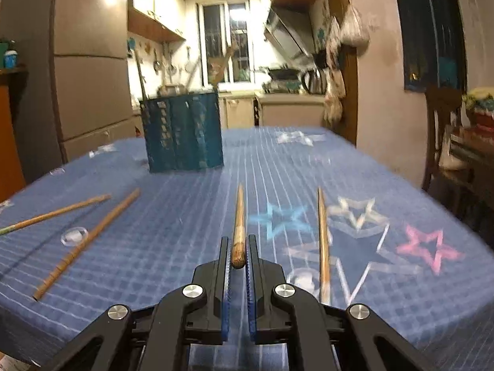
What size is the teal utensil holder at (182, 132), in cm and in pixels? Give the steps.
Real size ≈ 13.5 cm
Opposite edges: (178, 93), (186, 171)
Apparent size = √((186 − 178)² + (171 − 93)²) = 78 px
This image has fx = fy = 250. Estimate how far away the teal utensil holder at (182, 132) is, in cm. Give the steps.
Depth = focal length × real size / apparent size = 250 × 13.5 / 78 = 43.3 cm
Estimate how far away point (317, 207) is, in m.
0.274
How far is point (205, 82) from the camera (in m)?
3.396
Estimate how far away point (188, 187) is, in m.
0.361
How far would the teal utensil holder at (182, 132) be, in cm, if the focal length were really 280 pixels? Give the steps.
Depth = focal length × real size / apparent size = 280 × 13.5 / 78 = 48.5 cm
